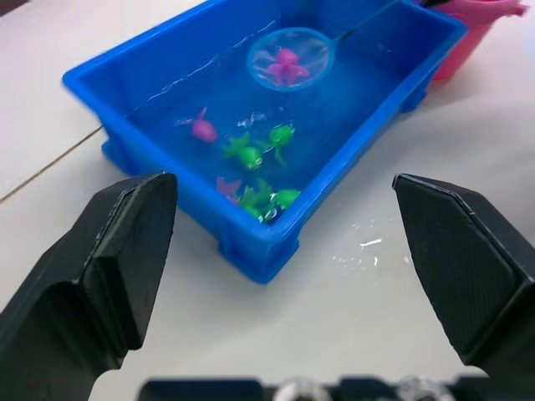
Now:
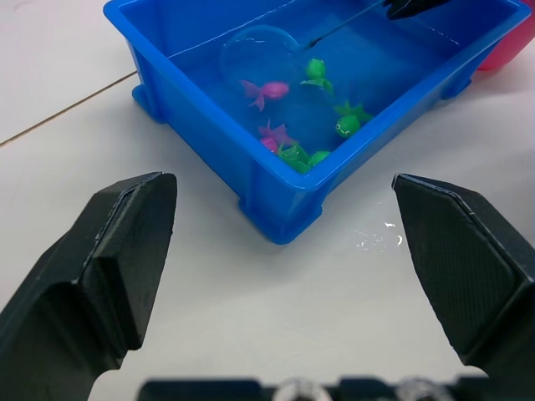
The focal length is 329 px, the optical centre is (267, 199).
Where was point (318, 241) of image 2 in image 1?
[300, 272]
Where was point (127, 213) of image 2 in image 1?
on the gripper
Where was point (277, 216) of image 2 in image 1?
[256, 259]
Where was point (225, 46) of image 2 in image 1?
[187, 90]
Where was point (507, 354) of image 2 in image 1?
on the gripper
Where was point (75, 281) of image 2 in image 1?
on the gripper
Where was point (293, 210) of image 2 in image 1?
[269, 253]
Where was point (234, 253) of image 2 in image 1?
[220, 297]
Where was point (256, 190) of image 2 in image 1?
[231, 238]
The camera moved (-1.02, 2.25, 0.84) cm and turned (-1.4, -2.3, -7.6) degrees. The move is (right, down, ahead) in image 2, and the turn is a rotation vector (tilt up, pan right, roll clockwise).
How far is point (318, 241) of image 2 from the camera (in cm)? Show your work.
In image 1: (300, 272)
Lens distortion: small
With the camera's turn undone = (300, 272) rotated by (1.4, 2.3, 7.6) degrees = (304, 269)
Disparity in y = 269 − 241 = 28 px
Pixels from centre = 269 − 199 = 70 px
Depth = (focal length × move down − pixels from centre × move ahead) / disparity = (329 × 2.25 − 70 × 0.84) / 28 = (740.25 − 58.8) / 28 = 681.45 / 28 = 24.3 cm
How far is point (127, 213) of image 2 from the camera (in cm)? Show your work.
In image 1: it moves with the camera, so can't triangulate
Estimated depth ≈ 6.5 cm
